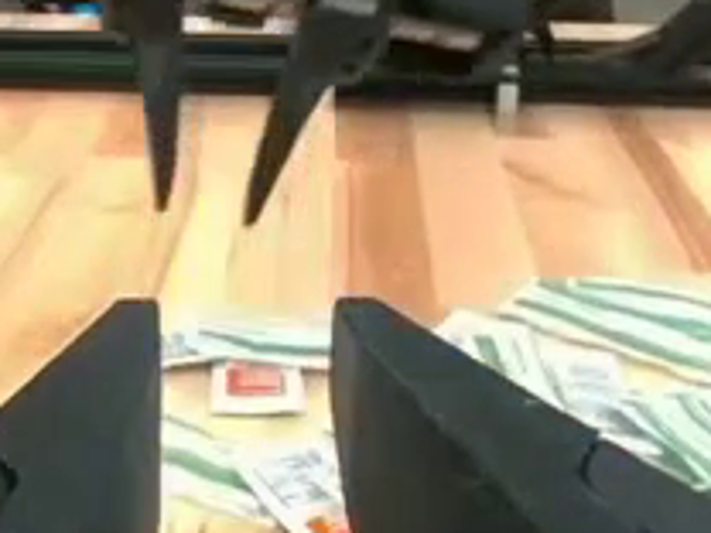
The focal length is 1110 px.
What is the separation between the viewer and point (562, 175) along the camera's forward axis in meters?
0.59

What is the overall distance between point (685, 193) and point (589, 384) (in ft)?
0.63

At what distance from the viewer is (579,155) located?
61.8 cm

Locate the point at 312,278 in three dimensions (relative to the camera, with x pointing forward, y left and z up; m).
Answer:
(0.478, 0.020, -0.005)

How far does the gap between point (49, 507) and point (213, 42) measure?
683mm

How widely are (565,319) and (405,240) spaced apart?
3.45 inches

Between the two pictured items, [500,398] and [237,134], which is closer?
[500,398]

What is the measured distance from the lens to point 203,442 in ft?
1.22

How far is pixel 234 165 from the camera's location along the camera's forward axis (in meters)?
0.59

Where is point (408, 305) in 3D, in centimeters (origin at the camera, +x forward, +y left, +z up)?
(46.1, -1.9, -1.5)

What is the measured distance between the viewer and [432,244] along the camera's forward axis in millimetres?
511

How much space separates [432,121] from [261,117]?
99 millimetres

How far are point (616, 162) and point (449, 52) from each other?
23.1cm

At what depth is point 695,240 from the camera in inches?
20.76

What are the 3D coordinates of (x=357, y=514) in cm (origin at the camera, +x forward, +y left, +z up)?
(10.0, 0.0, -2.1)

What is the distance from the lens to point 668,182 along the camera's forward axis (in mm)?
588

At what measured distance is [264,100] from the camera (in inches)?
26.95

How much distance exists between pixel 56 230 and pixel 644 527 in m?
0.47

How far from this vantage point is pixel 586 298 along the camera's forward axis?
475 mm
